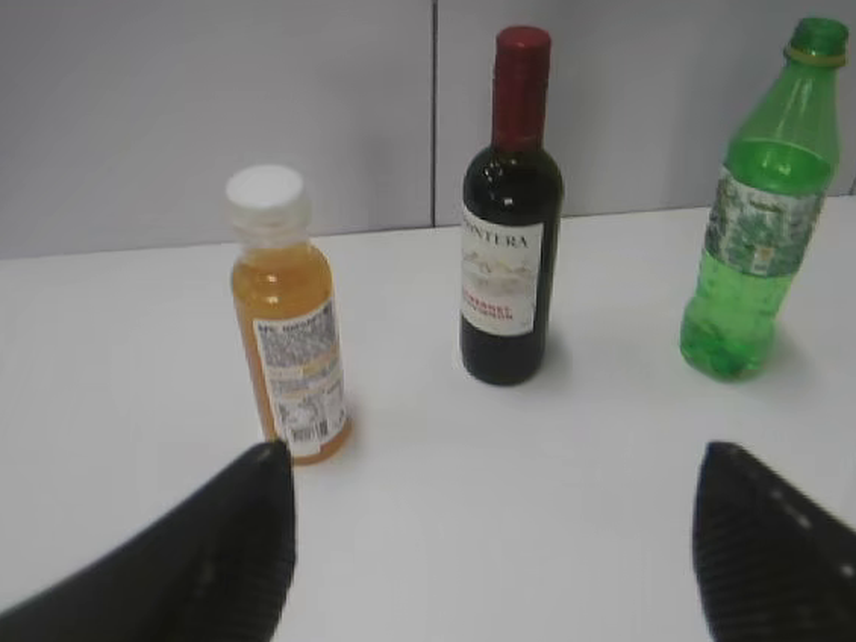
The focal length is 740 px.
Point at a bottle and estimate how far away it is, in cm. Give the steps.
Position in the image: (514, 183)
Opposite edges: (464, 202), (559, 208)
Size in the image = sqrt((559 - 464)^2 + (208 - 202)^2) = 95 px
True size: about 5.4 cm
Distance = focal length * true size / size in the image = 740 * 5.4 / 95 = 42.1 cm
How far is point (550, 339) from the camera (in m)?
0.533
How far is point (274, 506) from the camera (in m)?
0.109
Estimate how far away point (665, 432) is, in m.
0.470
